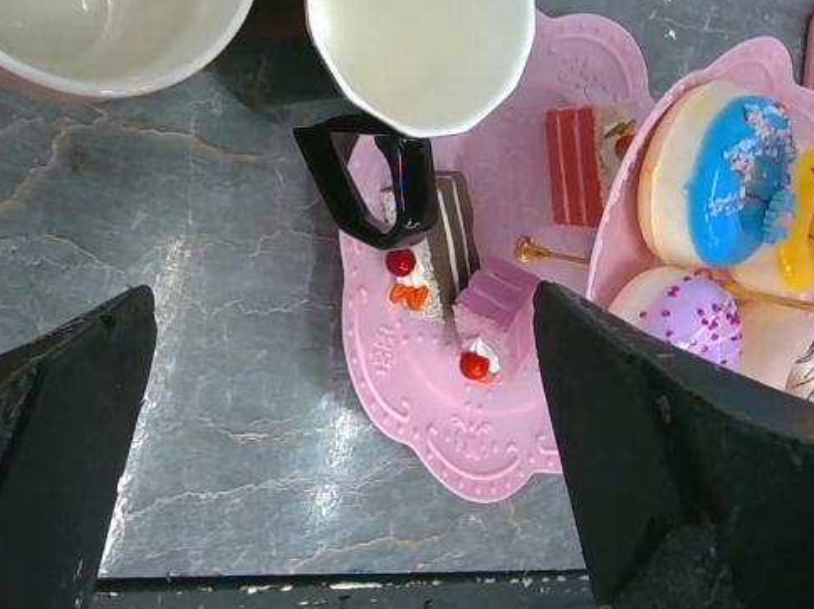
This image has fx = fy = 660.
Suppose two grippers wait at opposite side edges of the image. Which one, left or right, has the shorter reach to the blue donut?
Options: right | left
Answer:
right
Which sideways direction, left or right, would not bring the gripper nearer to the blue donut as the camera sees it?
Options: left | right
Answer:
left
